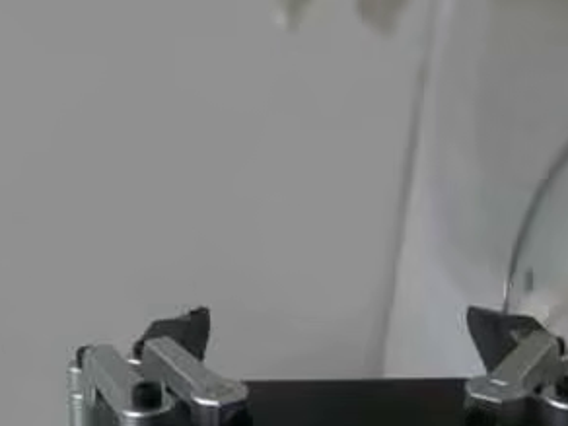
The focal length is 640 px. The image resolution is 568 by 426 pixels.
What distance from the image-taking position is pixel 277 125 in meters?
0.695

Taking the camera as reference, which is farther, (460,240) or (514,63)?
(460,240)

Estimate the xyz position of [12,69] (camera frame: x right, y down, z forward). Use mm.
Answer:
(-276, -147, 650)

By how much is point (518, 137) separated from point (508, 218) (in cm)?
6.2

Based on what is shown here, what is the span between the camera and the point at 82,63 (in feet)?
2.150

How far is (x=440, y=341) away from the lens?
0.601 metres

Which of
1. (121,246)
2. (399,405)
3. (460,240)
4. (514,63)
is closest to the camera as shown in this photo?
(399,405)

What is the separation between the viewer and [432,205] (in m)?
0.640

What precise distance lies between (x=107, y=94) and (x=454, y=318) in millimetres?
409

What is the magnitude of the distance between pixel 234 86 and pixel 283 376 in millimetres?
342

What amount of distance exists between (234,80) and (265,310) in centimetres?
26.3

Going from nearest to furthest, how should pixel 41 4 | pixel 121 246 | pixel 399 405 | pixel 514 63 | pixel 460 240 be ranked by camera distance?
pixel 399 405 < pixel 514 63 < pixel 460 240 < pixel 41 4 < pixel 121 246

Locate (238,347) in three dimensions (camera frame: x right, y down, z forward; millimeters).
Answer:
(-52, 154, 756)

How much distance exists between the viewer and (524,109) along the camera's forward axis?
18.49 inches

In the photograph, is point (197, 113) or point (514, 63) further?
point (197, 113)

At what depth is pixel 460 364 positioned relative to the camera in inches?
21.83

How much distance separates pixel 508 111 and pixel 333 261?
30.7cm

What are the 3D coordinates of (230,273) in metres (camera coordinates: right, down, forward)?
(-0.060, 0.067, 0.732)

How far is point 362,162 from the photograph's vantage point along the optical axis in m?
0.717

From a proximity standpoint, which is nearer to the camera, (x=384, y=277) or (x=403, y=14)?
(x=403, y=14)

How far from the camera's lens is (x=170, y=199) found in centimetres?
70.3

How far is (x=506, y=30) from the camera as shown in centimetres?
50.7

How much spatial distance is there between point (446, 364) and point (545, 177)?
8.71 inches
